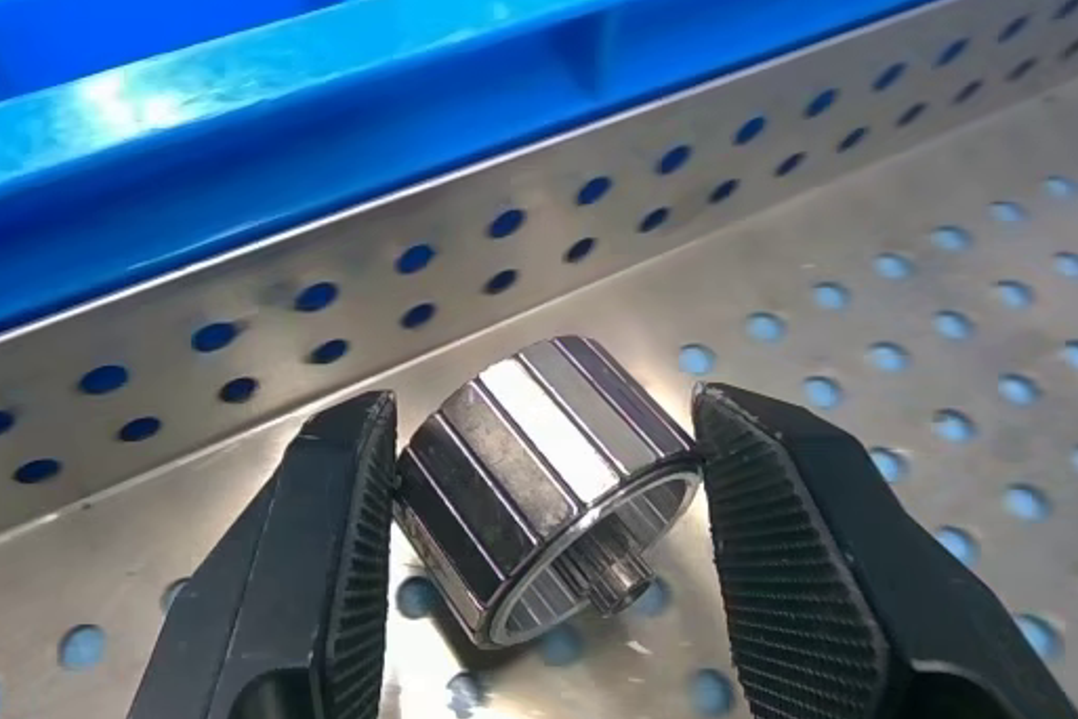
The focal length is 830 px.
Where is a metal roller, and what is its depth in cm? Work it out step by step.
Pixel: (547, 474)
Opposite edges: (433, 573), (665, 412)
Apparent span = sqrt((665 - 433)^2 + (573 - 412)^2) = 282 px
True span: about 3.2 cm
Distance from the camera = focal length * true span / apparent span = 830 * 3.2 / 282 = 9.4 cm
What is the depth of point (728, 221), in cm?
16.3
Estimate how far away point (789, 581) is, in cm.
7.3
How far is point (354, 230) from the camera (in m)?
0.113
